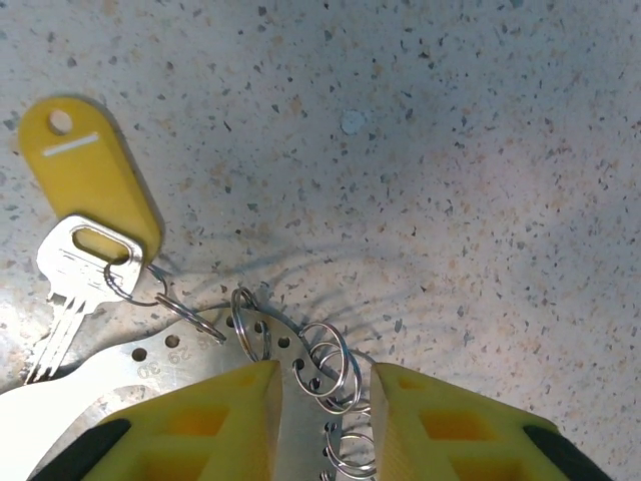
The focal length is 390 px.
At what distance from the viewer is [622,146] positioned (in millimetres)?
156

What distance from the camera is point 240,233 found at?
11.8 centimetres

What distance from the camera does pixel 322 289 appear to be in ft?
0.42

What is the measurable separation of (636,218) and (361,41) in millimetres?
142

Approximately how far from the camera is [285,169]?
11.9cm

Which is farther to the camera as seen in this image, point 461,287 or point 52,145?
point 461,287

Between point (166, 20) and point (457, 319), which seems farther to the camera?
point (457, 319)

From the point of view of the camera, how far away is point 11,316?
10.5 cm

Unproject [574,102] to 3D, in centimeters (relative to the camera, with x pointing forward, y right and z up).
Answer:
(14.5, 9.5, 5.2)

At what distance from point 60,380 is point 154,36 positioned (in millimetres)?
99

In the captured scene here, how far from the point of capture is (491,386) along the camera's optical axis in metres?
0.16

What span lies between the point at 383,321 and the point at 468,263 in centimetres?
3.9

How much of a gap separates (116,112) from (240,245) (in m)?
0.05

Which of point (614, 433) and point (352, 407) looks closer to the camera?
point (352, 407)

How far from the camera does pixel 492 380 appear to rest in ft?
0.52

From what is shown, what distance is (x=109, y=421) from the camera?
6.5 centimetres

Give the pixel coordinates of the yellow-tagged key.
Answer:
(91,170)

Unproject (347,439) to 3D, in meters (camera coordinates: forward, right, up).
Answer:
(0.144, 0.010, -0.074)
